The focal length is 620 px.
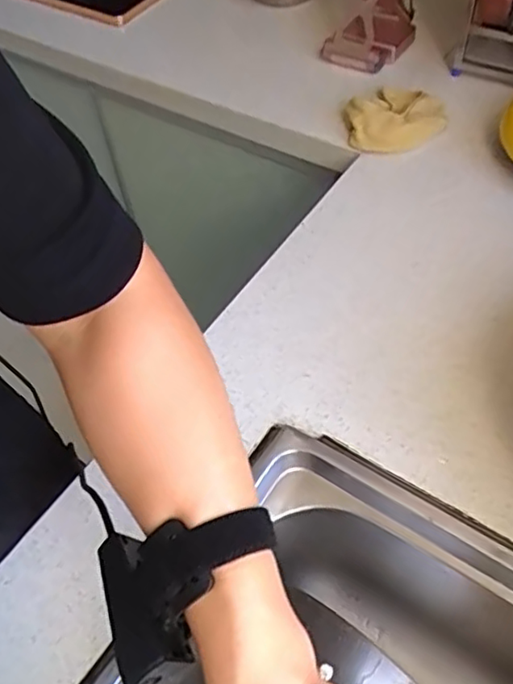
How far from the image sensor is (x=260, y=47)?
0.97 meters

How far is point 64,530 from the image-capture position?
0.49 m

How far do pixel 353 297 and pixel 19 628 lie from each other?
41.3 centimetres

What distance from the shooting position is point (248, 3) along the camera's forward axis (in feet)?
3.25

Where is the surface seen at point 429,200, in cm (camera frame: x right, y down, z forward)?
(19.9, -16.3, 71.1)

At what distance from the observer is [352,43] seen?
2.745 ft

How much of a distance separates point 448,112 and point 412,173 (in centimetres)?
10.6

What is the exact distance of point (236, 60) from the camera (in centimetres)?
99.3

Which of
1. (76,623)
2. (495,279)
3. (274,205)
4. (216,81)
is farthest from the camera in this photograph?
(216,81)

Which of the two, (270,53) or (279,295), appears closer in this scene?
(279,295)

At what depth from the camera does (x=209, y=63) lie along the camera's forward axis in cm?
102.1

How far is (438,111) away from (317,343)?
1.207ft

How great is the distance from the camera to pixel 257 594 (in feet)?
0.90

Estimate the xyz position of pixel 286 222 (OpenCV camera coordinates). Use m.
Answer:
(0.044, -0.174, 0.893)

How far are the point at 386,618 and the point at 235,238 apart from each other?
581mm

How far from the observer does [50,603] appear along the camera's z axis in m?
0.46

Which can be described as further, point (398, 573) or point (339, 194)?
point (339, 194)

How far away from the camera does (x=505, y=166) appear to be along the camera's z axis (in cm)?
70.6

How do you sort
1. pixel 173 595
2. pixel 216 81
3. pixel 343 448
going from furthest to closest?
1. pixel 216 81
2. pixel 343 448
3. pixel 173 595

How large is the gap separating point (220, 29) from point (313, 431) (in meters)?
0.77

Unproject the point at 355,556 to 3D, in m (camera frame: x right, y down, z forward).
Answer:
(0.089, 0.193, 0.560)

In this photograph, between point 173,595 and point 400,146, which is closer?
point 173,595

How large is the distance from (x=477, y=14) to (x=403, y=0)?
13.2 centimetres
